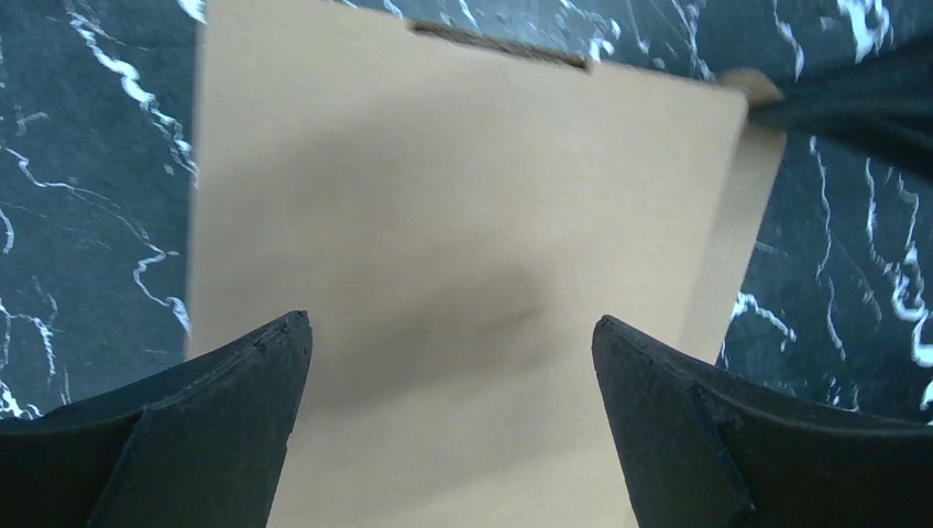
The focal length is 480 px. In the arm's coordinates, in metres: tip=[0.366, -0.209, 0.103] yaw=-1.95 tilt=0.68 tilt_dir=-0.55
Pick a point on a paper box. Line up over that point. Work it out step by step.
Paper box: at (464, 197)
Spot straight below the gripper: (443, 307)
Error right in the image: about 0.006 m
Error up in the image: about 0.038 m
Image right, in the arm's axes = (cos(yaw), sin(yaw)) = (cos(-1.95), sin(-1.95)) = (-0.370, -0.929)
Image up, in the arm's axes = (-sin(yaw), cos(yaw)) = (0.929, -0.370)
Move = error right * image right + error up * image up = 0.006 * (-0.370, -0.929) + 0.038 * (0.929, -0.370) = (0.033, -0.020) m
New position = tip + move = (0.366, -0.209) + (0.033, -0.020) = (0.399, -0.229) m
Length of the move = sqrt(0.033^2 + (-0.020)^2) = 0.039 m
Lined up before moving (within 0.02 m)? 0.039 >= 0.02, so no
